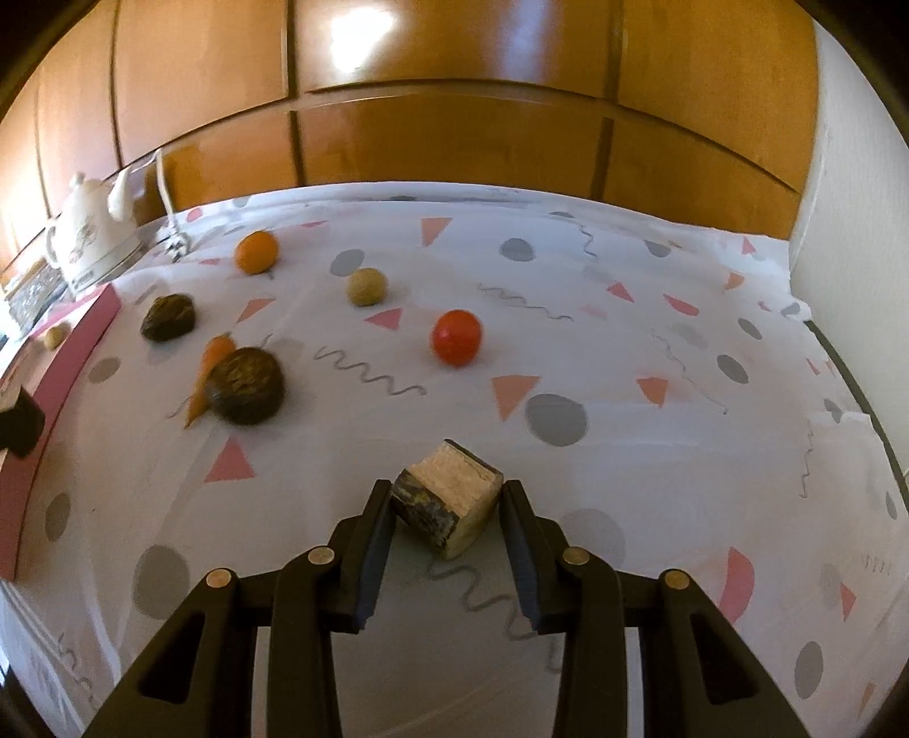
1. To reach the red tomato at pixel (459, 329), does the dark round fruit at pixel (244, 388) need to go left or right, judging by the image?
right
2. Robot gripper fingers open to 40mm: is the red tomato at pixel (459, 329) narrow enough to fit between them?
yes
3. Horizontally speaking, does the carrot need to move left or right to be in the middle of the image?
right
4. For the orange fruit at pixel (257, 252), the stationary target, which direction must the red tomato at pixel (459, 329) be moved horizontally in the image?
left
